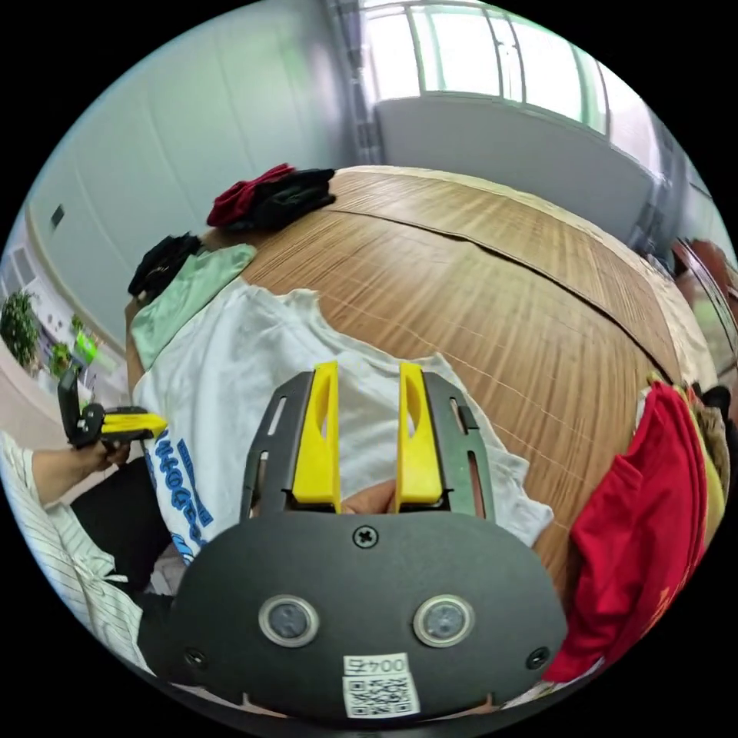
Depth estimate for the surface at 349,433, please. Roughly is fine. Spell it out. two hundred ninety millimetres
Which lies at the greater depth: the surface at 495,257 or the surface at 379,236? the surface at 379,236
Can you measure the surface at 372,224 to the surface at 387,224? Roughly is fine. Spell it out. fifty-three millimetres
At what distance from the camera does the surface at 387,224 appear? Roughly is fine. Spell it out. six hundred thirty-three millimetres
